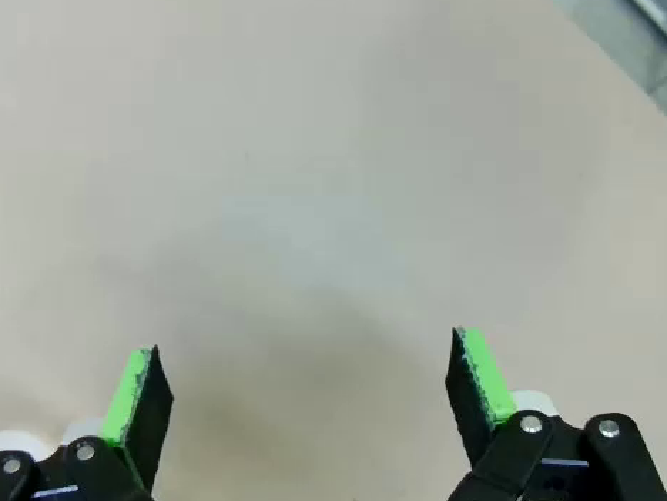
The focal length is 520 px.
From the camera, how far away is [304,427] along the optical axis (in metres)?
0.24

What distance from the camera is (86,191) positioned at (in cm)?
22.9

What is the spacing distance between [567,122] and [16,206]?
0.31m

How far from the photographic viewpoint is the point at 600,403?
28.1 centimetres

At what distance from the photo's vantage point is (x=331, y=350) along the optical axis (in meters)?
0.25

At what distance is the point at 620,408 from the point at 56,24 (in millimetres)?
401

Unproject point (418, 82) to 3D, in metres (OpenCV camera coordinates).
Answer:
(0.047, -0.091, 0.269)

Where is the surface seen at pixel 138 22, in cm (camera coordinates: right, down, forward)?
(-10.1, -11.9, 24.0)

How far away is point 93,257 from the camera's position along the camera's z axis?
0.23m

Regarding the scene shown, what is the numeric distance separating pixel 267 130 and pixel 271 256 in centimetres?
6.2

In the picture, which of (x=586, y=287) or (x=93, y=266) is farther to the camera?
(x=586, y=287)

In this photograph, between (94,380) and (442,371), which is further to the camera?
(442,371)

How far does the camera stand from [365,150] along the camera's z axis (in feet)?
0.85

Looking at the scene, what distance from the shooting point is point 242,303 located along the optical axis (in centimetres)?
24.1

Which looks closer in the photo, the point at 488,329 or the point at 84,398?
the point at 84,398

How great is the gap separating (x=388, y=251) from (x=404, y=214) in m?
0.02

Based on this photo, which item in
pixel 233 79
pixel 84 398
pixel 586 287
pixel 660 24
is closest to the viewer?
pixel 84 398

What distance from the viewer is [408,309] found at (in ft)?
0.84

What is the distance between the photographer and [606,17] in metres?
1.42

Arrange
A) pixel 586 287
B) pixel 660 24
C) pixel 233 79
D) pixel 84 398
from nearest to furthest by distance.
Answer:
pixel 84 398 → pixel 233 79 → pixel 586 287 → pixel 660 24

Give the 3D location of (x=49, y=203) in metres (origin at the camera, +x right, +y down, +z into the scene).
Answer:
(-0.137, -0.022, 0.224)

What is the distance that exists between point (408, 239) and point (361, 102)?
0.07 meters

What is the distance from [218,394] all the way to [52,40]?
202 mm
